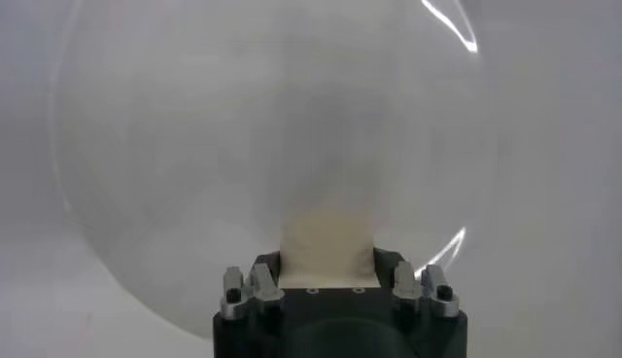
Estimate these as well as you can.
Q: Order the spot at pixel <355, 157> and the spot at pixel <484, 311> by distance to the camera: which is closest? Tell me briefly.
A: The spot at pixel <355, 157> is nearer the lens.
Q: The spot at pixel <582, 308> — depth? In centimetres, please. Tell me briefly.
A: Somewhere near 33.0 cm.
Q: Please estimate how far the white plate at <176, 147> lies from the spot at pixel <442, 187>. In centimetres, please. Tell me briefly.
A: Close to 21.4 cm.
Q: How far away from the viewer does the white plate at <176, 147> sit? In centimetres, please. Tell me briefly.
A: The white plate at <176, 147> sits about 22.4 cm away.
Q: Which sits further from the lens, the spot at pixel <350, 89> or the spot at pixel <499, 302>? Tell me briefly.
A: That would be the spot at pixel <499, 302>.
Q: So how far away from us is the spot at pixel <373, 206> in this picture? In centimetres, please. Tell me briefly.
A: 26.3 cm, roughly.
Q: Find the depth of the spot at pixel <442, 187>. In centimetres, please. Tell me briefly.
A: I'd estimate 27.2 cm.
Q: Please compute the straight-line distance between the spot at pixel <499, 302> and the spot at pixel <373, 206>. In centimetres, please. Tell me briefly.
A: Just about 16.5 cm.
